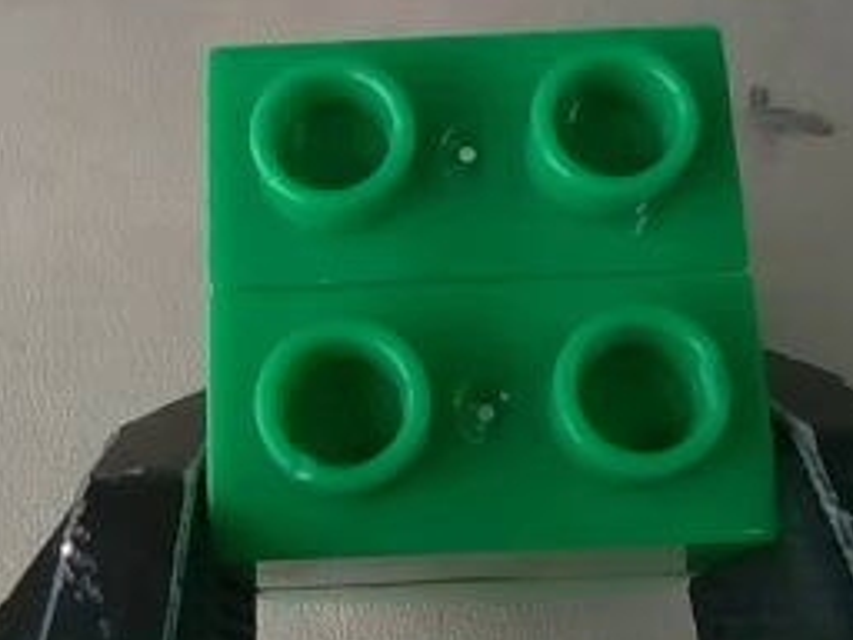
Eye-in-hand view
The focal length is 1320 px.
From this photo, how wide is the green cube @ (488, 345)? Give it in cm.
3.3

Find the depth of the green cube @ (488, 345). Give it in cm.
8.1

